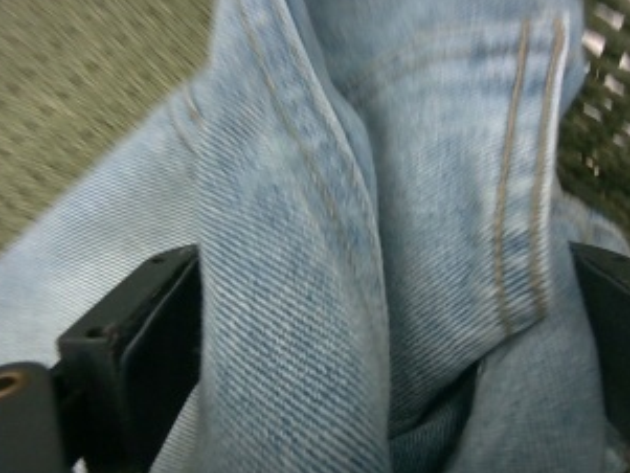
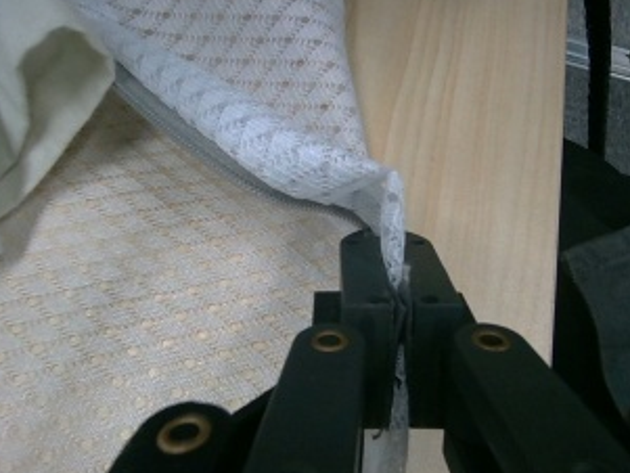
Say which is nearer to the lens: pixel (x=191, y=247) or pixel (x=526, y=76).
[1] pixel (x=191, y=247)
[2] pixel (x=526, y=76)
1

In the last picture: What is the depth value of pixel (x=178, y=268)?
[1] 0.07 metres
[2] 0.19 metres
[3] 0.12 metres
3

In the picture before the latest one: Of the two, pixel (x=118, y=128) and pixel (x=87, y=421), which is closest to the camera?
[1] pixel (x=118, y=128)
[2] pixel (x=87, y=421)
2

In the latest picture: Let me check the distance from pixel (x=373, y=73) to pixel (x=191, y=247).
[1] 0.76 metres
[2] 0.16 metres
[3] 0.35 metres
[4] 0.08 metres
4

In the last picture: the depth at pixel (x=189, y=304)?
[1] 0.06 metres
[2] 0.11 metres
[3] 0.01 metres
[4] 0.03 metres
2

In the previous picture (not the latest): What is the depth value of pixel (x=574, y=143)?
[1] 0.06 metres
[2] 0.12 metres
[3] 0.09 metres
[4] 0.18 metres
4

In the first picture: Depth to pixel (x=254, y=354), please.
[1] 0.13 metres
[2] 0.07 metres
2

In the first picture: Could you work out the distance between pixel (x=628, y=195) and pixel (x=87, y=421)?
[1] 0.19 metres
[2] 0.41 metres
1

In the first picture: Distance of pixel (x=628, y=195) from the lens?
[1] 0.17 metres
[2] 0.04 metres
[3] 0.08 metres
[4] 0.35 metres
1

